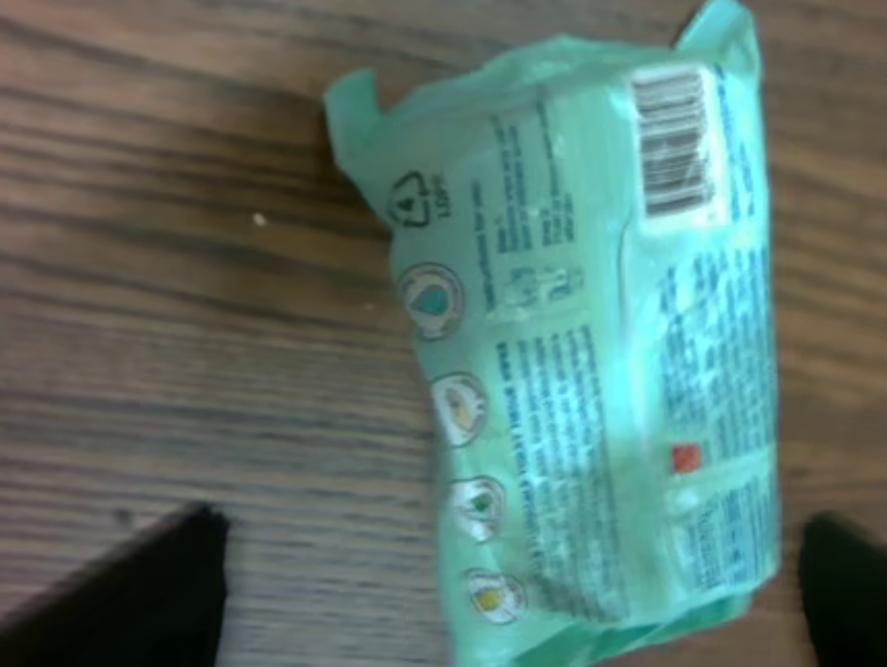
Which horizontal direction should the barcode be moved so that it is in the centre of the image, not off to one side? left
the move from the green packet at (557, 174) to the barcode at (671, 96) in camera left/right, up/down, forward/back? (in inches) Positive means right and up and forward. [0.8, 0.6, 0.1]
